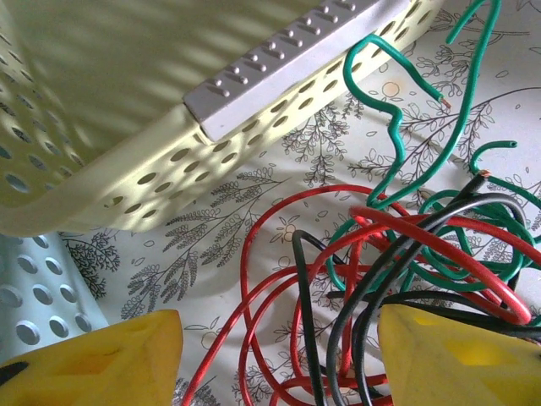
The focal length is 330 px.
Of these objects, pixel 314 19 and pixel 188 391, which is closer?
pixel 314 19

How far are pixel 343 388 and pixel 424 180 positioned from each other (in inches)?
3.93

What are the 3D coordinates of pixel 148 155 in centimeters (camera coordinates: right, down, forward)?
(-3.5, -1.3, 9.1)

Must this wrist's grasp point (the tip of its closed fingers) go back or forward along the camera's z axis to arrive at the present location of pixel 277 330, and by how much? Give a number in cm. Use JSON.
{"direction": "forward", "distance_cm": 6.3}

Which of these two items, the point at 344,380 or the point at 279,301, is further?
the point at 279,301

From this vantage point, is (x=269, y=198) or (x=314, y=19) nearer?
(x=314, y=19)

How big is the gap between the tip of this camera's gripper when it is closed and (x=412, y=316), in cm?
3.6

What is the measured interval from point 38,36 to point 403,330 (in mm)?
252

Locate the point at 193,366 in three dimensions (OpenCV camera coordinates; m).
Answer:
(-0.038, 0.078, 0.157)

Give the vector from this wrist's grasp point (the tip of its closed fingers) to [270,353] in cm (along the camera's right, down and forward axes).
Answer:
(-0.3, 3.6, 6.1)

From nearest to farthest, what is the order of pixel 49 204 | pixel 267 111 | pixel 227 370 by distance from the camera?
pixel 49 204 < pixel 267 111 < pixel 227 370

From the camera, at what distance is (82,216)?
97 mm

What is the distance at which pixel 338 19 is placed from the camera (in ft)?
0.306

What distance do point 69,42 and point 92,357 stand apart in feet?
0.659

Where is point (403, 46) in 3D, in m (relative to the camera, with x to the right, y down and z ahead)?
(0.070, -0.085, 0.176)

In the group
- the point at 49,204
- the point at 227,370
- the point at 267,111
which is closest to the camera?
the point at 49,204

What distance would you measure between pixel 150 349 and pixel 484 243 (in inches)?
6.08

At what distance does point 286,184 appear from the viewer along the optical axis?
17.1cm

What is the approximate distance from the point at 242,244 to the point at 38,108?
12.1cm

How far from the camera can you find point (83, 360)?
72mm

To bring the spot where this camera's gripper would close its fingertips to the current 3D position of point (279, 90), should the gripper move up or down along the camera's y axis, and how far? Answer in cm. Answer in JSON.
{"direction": "up", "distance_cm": 6.9}

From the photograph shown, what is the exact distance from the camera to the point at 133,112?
0.184 meters

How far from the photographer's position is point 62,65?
19.5 cm

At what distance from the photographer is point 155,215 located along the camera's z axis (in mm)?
156

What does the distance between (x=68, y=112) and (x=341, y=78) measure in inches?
6.04

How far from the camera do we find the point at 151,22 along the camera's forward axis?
196mm

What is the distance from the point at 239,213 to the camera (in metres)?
0.170
